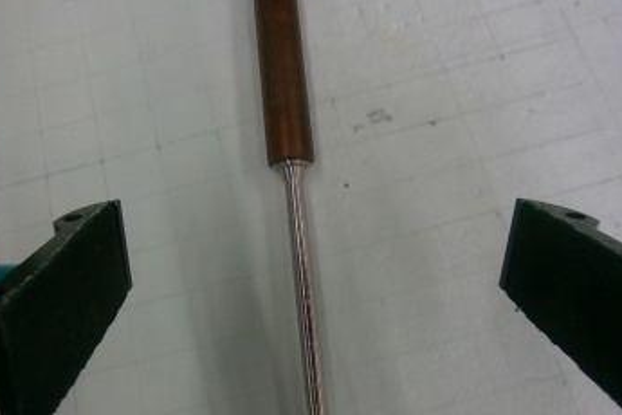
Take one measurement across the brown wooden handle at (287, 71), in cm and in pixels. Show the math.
Physical size ≈ 1.6 cm
Edge pixels: (262, 74), (303, 70)
Size in the image = sqrt((303 - 262)^2 + (74 - 70)^2) = 41 px
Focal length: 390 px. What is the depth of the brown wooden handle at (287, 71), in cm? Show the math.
Depth = focal length * physical size / size in the image = 390 * 1.6 / 41 = 15.2 cm
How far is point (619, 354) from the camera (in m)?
0.06
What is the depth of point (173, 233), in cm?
14.9
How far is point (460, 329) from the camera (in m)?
0.14
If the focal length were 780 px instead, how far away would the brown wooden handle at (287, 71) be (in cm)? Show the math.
Depth = focal length * physical size / size in the image = 780 * 1.6 / 41 = 30.4 cm
